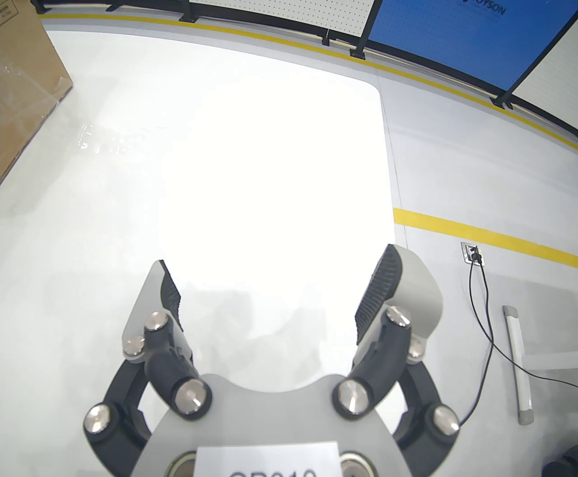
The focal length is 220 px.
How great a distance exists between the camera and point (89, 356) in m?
0.16

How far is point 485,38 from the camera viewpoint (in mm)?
1489

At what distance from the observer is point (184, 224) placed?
0.707 feet

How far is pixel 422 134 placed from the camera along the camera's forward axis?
4.647ft

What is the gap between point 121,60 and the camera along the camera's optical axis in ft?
1.04

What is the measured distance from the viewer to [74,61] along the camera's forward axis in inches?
11.94

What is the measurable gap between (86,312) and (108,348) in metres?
0.04

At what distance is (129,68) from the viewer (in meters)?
0.31

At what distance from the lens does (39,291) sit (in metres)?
0.17

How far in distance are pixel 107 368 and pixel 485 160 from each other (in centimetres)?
211.2

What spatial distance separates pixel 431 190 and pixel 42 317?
1.52 m

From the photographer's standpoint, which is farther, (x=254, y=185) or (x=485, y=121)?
(x=485, y=121)

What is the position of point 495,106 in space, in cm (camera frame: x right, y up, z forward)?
(200.9, 126.3, 182.8)

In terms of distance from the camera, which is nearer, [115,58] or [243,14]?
[115,58]

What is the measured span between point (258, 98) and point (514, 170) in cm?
208.0

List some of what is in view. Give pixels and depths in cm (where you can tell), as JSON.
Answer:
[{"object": "black cable", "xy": [491, 340]}, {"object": "box", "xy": [27, 81]}, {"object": "floor socket", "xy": [468, 253], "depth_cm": 107.0}]

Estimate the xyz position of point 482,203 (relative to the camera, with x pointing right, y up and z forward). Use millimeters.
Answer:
(1206, 224, 1231)

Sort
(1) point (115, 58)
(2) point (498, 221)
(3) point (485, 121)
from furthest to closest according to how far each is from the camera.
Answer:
(3) point (485, 121) > (2) point (498, 221) > (1) point (115, 58)
